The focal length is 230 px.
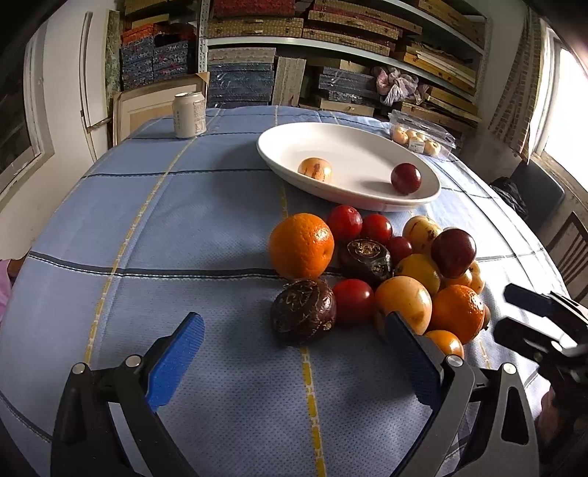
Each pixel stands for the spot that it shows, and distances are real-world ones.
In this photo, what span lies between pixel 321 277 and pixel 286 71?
1.363 metres

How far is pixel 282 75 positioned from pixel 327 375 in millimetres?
1434

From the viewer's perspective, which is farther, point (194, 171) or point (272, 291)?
point (194, 171)

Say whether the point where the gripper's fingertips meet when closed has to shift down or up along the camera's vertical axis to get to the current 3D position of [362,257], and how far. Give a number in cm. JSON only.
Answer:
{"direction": "up", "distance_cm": 2.9}

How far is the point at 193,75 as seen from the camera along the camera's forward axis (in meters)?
0.889

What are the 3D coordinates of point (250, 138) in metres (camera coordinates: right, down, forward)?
(-0.080, -0.199, 0.365)

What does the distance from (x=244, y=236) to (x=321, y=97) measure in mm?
1322

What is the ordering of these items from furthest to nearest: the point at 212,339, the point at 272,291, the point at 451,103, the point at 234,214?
the point at 451,103 → the point at 234,214 → the point at 272,291 → the point at 212,339

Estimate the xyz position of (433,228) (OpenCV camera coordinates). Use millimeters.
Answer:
(124, -19, 175)

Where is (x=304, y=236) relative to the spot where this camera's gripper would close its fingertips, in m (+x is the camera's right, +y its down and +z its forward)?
(0.006, -0.043, 0.011)

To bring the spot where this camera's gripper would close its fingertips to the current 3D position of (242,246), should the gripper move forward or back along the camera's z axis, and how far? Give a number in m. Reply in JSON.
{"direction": "forward", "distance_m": 0.057}

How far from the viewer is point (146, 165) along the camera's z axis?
10.66 inches

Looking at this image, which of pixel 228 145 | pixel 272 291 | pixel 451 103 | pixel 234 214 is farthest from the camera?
pixel 451 103

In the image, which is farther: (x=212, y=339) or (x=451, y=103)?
(x=451, y=103)

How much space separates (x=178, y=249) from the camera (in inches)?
6.93

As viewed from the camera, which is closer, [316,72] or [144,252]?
[144,252]

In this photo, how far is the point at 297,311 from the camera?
0.120 m

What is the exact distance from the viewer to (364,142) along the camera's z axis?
0.363 metres

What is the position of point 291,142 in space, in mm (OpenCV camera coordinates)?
(-5, -167, 323)

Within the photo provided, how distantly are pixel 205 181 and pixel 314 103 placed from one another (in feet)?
4.279

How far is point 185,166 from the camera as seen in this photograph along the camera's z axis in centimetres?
27.6

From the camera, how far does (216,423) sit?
92 millimetres

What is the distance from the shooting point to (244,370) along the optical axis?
4.65 inches

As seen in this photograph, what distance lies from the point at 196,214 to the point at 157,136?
30.8 centimetres

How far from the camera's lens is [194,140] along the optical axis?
35.0 cm

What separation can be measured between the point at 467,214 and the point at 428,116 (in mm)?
1262

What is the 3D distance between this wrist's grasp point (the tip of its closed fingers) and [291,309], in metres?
0.009
